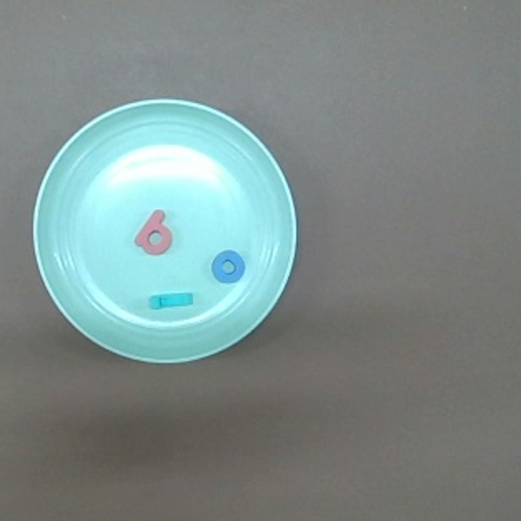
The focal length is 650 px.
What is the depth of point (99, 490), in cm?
54.4
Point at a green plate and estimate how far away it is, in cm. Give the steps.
Pixel: (107, 203)
Opposite edges: (34, 231), (297, 231)
Size in the image = 297 - 34 = 263 px
Real size: about 19.7 cm
Depth = focal length * real size / size in the image = 650 * 19.7 / 263 = 48.7 cm
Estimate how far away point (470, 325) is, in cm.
52.1
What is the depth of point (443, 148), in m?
0.498
